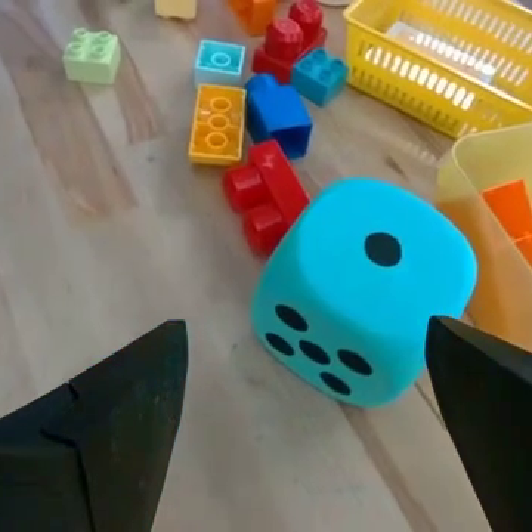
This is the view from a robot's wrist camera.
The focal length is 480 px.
Input: How distant is the die from the gripper fingertips?
Output: 9.0 centimeters
